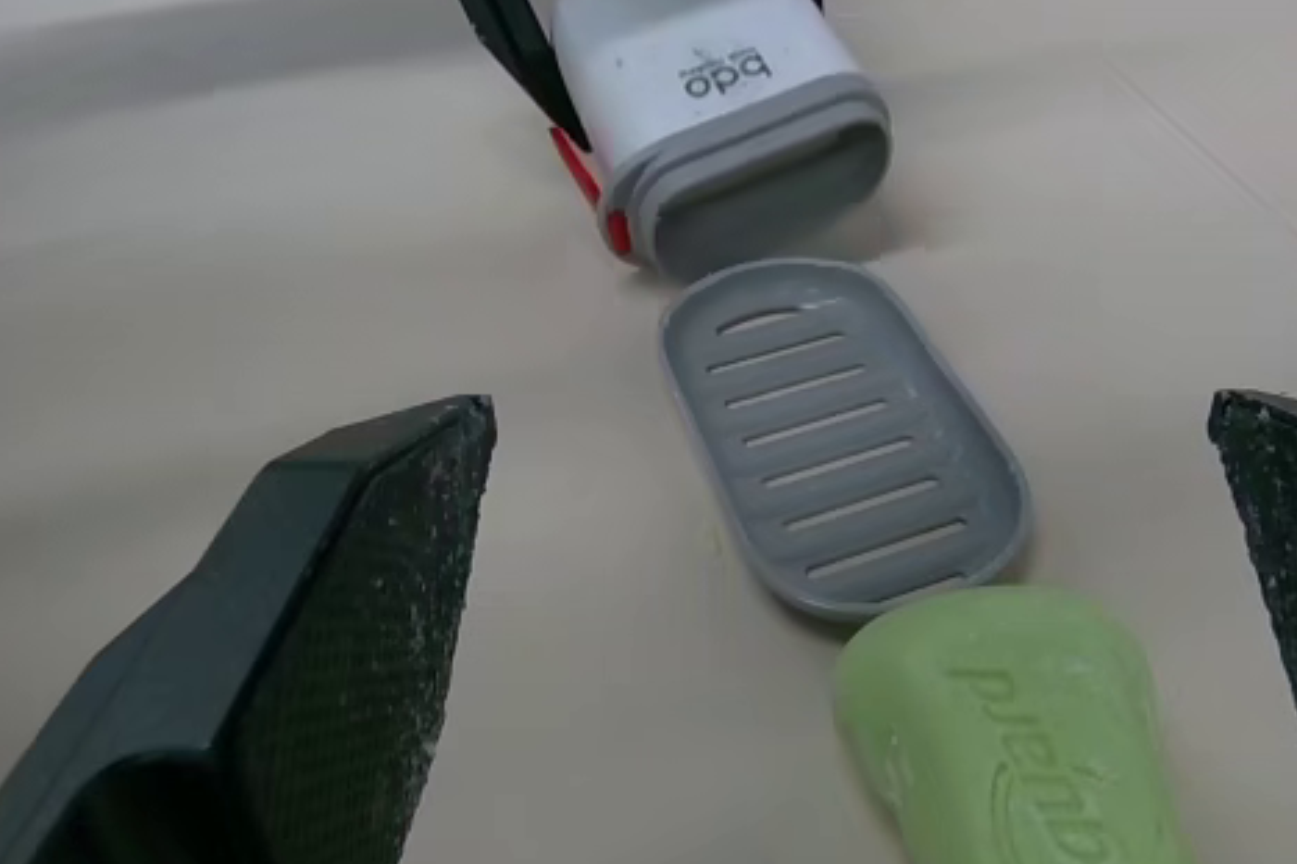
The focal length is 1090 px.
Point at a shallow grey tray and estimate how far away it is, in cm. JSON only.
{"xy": [867, 487], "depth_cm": 21.8}
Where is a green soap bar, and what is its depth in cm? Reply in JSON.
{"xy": [998, 709], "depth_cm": 15.2}
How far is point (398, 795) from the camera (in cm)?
7.9
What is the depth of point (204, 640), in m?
0.060
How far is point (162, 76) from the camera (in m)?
0.369
